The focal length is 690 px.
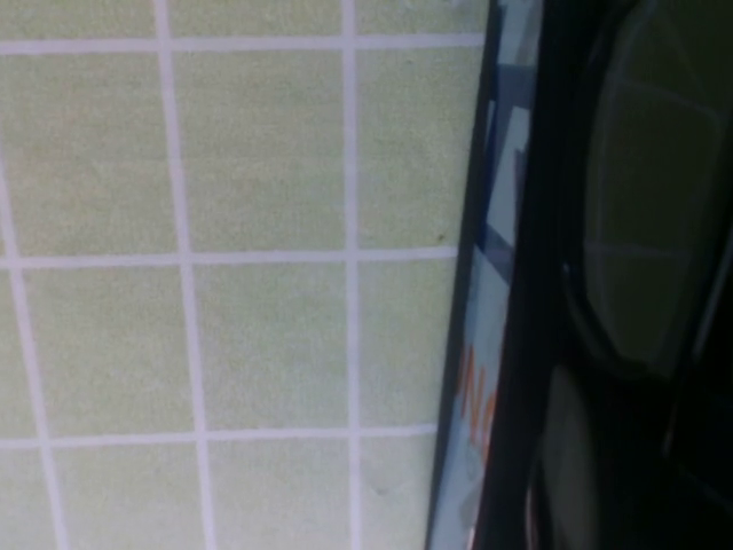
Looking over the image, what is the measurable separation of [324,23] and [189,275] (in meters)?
0.065

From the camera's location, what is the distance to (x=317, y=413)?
17.8 cm

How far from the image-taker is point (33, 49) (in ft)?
0.490

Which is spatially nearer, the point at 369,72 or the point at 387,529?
the point at 369,72

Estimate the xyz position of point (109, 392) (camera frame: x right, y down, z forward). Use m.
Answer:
(-0.063, 0.026, 0.174)

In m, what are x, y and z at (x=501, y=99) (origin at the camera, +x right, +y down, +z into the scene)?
(0.029, -0.040, 0.146)

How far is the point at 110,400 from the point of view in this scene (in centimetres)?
17.5

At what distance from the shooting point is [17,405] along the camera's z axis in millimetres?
174

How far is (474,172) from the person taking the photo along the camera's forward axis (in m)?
0.159

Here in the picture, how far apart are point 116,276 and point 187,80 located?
0.049 meters

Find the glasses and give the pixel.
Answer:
[653, 206]

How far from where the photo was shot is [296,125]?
0.155 m

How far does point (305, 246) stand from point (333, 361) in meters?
0.030

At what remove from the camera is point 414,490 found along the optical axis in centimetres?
18.6

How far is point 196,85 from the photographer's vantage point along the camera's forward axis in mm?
152

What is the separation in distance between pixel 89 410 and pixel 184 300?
39 mm
